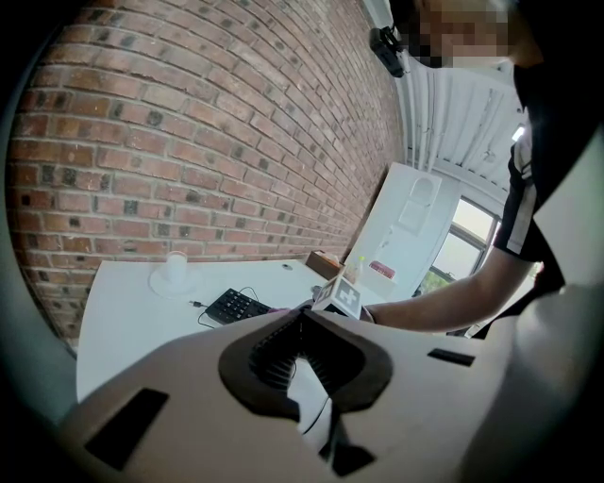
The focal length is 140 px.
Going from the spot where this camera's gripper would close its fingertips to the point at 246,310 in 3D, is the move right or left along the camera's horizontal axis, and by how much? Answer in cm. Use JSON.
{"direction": "left", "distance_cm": 15.3}

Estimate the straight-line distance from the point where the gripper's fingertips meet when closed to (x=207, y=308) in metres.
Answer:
0.309

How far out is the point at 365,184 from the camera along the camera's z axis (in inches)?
47.09

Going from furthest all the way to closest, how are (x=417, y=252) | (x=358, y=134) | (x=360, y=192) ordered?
(x=417, y=252) → (x=360, y=192) → (x=358, y=134)

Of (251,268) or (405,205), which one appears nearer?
(251,268)

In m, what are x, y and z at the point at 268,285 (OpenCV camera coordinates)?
(-0.126, 0.171, 0.522)

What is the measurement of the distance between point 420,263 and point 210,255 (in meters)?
2.829

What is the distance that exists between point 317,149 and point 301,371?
82.1 cm

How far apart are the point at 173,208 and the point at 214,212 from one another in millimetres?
134

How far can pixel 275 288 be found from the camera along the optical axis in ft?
1.724

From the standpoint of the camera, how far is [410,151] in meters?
1.954

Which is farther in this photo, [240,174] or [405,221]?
[405,221]

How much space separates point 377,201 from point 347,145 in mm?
876

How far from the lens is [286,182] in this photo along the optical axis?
59.0cm

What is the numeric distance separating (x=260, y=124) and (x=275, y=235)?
474mm

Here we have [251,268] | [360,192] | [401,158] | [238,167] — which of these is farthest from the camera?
[401,158]

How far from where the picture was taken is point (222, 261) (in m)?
0.541

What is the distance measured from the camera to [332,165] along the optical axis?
0.748 m

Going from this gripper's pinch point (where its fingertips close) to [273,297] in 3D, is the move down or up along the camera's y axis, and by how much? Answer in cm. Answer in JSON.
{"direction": "down", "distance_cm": 14.5}

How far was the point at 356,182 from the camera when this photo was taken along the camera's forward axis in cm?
104.5

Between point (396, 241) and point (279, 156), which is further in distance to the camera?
point (396, 241)

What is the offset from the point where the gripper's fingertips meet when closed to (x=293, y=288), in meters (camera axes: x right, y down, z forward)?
(-0.039, 0.146, 0.467)

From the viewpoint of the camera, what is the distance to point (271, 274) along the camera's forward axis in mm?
600

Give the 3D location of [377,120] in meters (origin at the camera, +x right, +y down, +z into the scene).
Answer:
(0.594, -0.948, 0.840)

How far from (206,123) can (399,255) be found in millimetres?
2791

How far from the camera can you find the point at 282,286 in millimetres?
557

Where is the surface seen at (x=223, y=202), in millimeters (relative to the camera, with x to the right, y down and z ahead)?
(-265, -130, 439)
